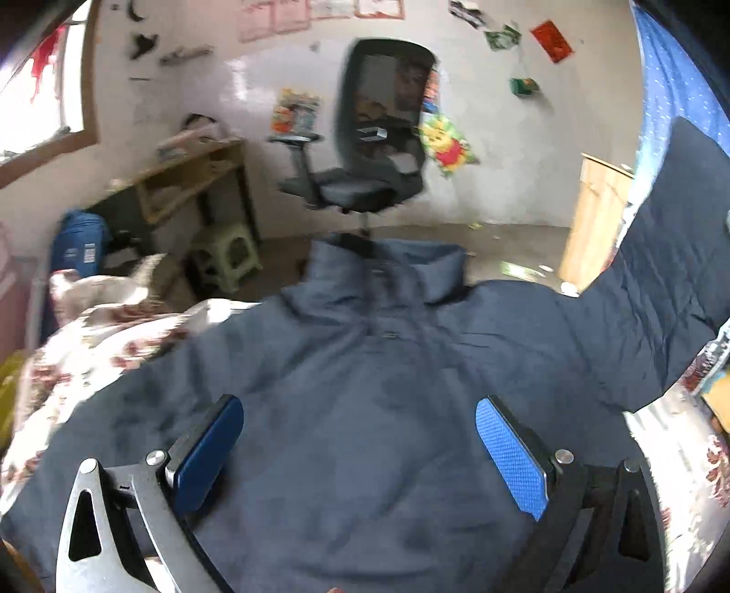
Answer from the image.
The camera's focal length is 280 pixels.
Prompt: Does the spot at pixel (371, 176) appear closer to the camera than the spot at pixel (385, 437) in this picture?
Response: no

Prompt: Does the spot at pixel (257, 142) appear closer to the camera than the spot at pixel (505, 200) in this picture?
Response: yes

Prompt: Does the spot at pixel (153, 233) appear closer to the camera than the spot at pixel (491, 306) in this picture?
Response: no

Prompt: From where this photo was taken, how far away is the spot at pixel (362, 418) (centimeters)? Leave out the unit.
Response: 27.8

